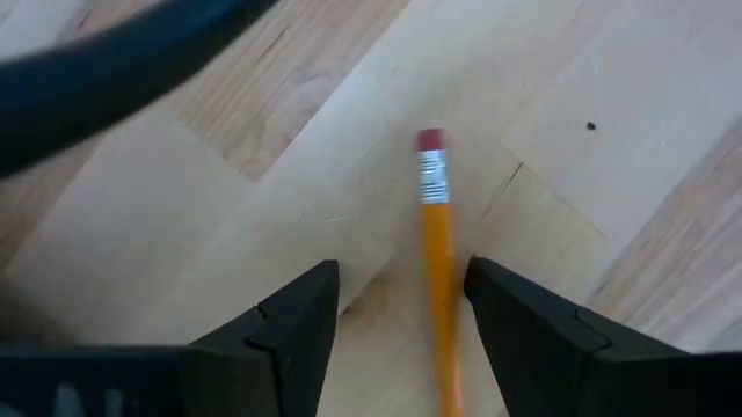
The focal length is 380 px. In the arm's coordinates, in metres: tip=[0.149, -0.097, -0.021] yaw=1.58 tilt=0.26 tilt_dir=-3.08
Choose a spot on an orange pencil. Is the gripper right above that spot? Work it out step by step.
Orange pencil: pixel (436, 272)
Going straight down, the gripper lands at: (408, 277)
Gap right in the image ≈ 0.007 m
Gap up in the image ≈ 0.003 m
Image right, in the arm's axes = (cos(yaw), sin(yaw)) = (cos(1.58), sin(1.58)) = (-0.009, 1.000)
Image up, in the arm's axes = (-sin(yaw), cos(yaw)) = (-1.000, -0.009)
Move = gap right · image right + gap up · image up = 0.007 · (-0.009, 1.000) + 0.003 · (-1.000, -0.009) = (-0.003, 0.007) m
New position = tip + move = (0.149, -0.097) + (-0.003, 0.007) = (0.146, -0.090) m
Length of the move = √((-0.003)² + 0.007²) = 0.008 m
Lined up (within 0.02 m)? 0.008 < 0.02, so yes
